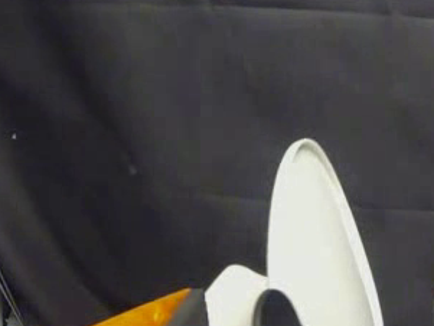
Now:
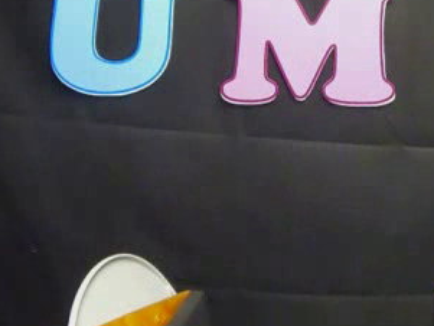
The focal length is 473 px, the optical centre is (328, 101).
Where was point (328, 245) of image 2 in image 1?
out of view
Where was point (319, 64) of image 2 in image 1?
out of view
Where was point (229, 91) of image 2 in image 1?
out of view
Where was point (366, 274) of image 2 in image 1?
out of view
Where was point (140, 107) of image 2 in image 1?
out of view
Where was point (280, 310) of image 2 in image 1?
[432, 231]
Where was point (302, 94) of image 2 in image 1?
out of view
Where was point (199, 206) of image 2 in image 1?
[346, 104]
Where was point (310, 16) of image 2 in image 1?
out of view
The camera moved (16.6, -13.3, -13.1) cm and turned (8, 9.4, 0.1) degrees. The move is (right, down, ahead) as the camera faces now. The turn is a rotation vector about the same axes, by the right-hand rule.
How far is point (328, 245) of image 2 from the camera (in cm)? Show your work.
In image 1: out of view, so can't triangulate
Depth by eye: about 96.8 cm
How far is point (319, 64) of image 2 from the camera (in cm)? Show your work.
In image 1: out of view, so can't triangulate
Depth by eye: about 98.8 cm
